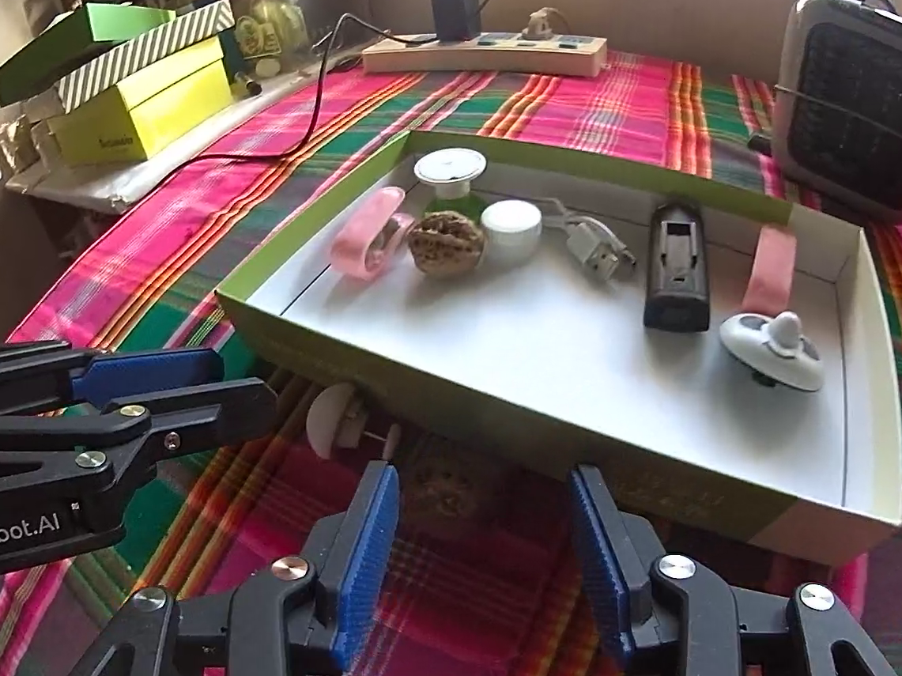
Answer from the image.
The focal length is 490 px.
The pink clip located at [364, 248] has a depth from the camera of 200 millimetres.
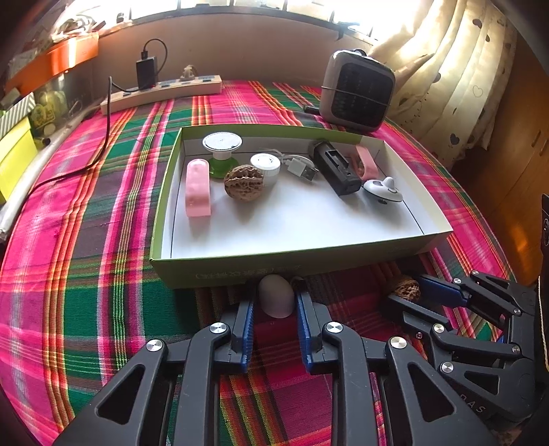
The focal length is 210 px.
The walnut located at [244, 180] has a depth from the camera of 149 millimetres.
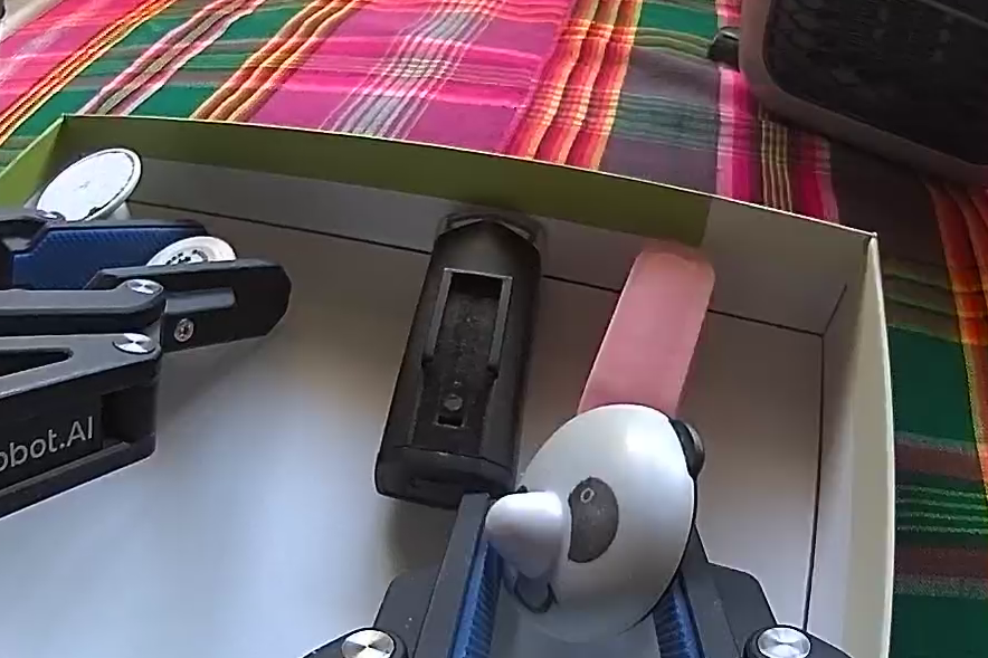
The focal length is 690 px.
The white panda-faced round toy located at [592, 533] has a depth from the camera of 98 millimetres.
